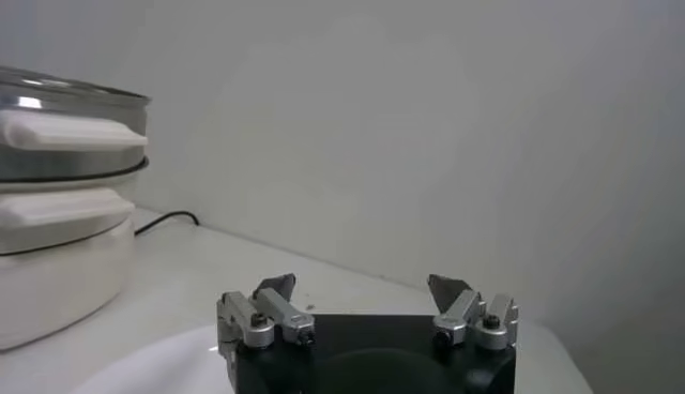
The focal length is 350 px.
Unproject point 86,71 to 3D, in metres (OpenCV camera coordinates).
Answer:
(-0.504, -0.246, 0.672)

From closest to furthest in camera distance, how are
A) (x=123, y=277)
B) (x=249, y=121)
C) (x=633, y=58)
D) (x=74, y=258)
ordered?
(x=74, y=258) → (x=123, y=277) → (x=633, y=58) → (x=249, y=121)

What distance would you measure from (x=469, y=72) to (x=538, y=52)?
0.305 feet

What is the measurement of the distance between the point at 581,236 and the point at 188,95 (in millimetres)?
678

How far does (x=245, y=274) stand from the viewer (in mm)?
506

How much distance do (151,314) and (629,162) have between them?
0.629 m

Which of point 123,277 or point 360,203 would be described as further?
point 360,203

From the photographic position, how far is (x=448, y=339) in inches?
5.73

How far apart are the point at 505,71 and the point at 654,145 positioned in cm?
21.6

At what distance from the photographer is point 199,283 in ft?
1.505

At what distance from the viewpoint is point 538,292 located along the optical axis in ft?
1.741

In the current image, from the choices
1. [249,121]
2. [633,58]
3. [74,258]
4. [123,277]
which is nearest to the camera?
[74,258]

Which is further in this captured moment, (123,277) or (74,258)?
(123,277)

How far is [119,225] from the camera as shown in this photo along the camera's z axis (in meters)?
0.370

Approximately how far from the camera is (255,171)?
612mm

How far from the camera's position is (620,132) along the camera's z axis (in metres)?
0.469

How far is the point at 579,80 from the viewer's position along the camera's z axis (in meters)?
0.471

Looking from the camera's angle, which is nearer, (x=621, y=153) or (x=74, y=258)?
(x=74, y=258)

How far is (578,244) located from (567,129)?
168 mm

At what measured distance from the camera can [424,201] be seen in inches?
21.61

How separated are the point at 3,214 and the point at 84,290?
118 millimetres

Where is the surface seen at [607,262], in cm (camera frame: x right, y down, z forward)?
(37.6, 9.3, 50.0)

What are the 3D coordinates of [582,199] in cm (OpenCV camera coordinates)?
(33.6, 0.2, 49.4)
